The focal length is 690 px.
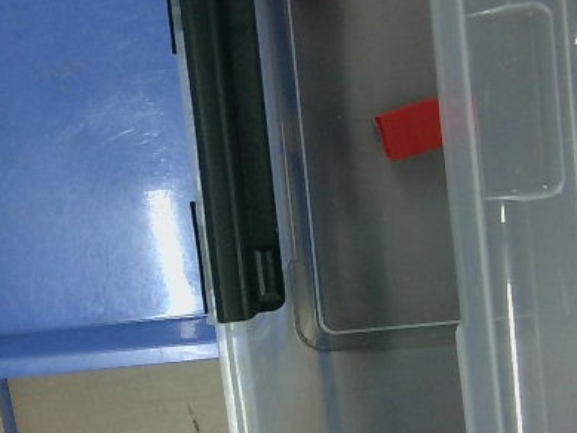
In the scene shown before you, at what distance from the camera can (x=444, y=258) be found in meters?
0.48

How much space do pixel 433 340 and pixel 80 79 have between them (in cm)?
30.9

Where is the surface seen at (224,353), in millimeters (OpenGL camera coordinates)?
(-30, -65, -326)

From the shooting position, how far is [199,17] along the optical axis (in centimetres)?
29.5

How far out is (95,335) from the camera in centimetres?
49.3

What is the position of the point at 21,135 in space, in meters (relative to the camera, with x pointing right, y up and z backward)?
(-0.187, 0.057, -0.482)

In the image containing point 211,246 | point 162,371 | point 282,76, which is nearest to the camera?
point 211,246

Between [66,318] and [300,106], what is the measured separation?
0.23 m

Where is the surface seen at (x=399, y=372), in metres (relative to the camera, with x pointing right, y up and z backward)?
(0.080, -0.113, -0.496)

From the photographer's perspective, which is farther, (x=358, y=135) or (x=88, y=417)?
(x=88, y=417)

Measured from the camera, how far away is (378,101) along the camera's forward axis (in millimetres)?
468

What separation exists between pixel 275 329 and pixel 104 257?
0.19m

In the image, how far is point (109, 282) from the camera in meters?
0.49

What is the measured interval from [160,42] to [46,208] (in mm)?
142

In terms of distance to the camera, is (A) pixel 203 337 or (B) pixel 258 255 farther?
(A) pixel 203 337

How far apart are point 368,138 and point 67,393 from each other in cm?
28.8

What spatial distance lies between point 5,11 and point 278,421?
33.1 cm

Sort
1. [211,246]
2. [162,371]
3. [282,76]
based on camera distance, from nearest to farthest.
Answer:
[211,246] → [282,76] → [162,371]

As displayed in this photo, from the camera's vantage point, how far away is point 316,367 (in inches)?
19.64

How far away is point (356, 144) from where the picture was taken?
1.553ft

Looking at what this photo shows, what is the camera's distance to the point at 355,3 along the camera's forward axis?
1.506 feet

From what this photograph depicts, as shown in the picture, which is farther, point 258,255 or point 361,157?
point 361,157

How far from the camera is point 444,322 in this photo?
490mm
